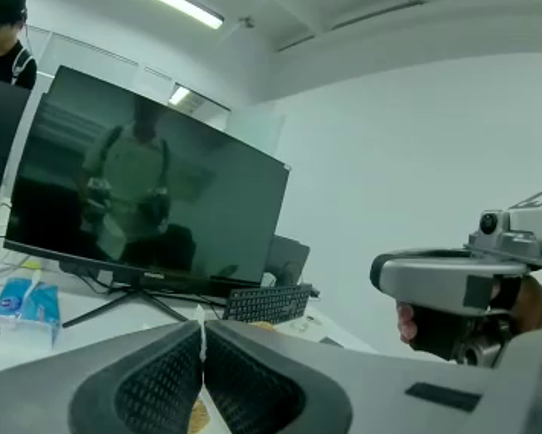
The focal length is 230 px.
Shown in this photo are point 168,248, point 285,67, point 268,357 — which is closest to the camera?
point 268,357

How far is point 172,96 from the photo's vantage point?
8.452ft

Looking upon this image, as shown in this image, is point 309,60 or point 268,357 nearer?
point 268,357

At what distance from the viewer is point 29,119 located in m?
1.443

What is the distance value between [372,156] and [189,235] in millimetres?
1693

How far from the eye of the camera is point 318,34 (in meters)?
2.590

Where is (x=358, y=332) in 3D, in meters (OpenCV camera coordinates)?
(0.612, 0.756, 1.499)

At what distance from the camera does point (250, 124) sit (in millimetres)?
2809

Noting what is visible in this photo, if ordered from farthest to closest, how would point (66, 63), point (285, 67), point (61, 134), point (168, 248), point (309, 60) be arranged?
1. point (285, 67)
2. point (309, 60)
3. point (66, 63)
4. point (168, 248)
5. point (61, 134)

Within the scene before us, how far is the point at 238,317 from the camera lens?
54.0 cm

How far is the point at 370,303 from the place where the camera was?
4.958ft

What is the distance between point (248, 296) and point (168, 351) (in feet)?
1.650

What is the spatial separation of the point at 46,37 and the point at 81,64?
22.47 inches

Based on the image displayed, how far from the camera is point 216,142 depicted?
496 mm

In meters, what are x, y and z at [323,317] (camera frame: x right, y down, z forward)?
(0.228, 0.407, 0.941)

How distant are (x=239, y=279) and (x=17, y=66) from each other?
1.353m

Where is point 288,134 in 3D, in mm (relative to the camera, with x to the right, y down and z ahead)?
(217, -895, 2508)

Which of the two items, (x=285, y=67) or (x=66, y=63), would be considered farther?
(x=285, y=67)

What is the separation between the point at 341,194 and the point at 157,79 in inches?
97.31

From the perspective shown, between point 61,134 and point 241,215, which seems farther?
point 241,215

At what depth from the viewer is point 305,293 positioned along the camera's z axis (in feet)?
2.716

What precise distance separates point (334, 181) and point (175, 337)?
1.995 meters

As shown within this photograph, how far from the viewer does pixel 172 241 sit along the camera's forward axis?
0.452 meters
